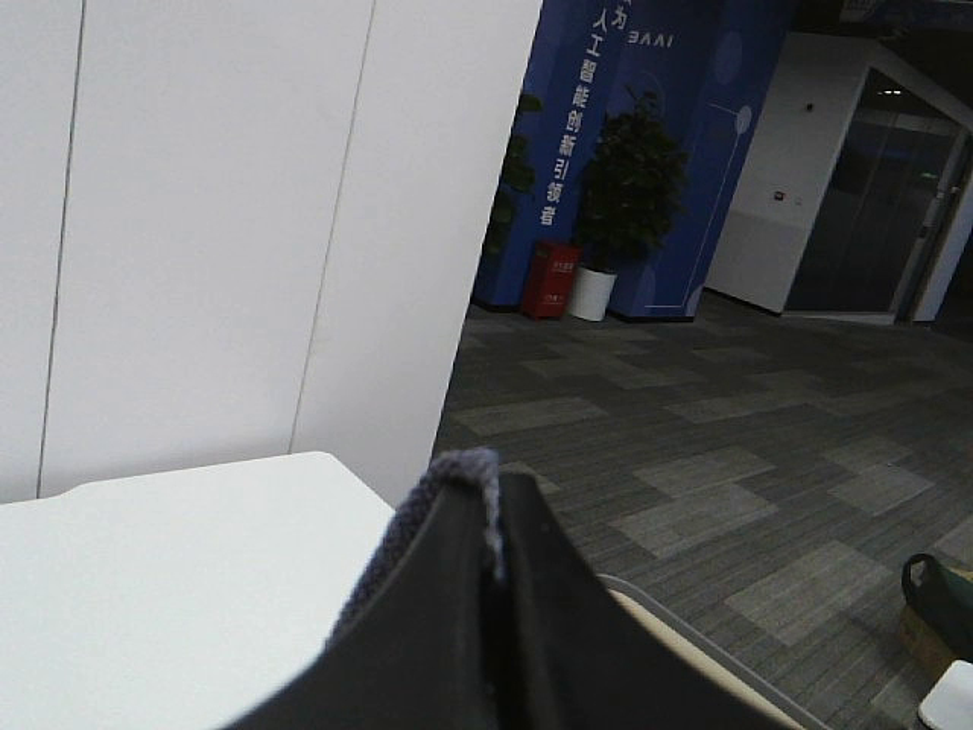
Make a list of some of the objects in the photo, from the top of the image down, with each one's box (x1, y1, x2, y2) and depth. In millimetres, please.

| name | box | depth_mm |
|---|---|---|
| blue banner | [474, 0, 797, 318] | 5929 |
| green potted plant | [567, 90, 686, 321] | 5608 |
| red fire extinguisher box | [520, 240, 581, 319] | 5707 |
| white plant pot | [567, 266, 616, 321] | 6004 |
| dark green bag | [902, 554, 973, 662] | 2350 |

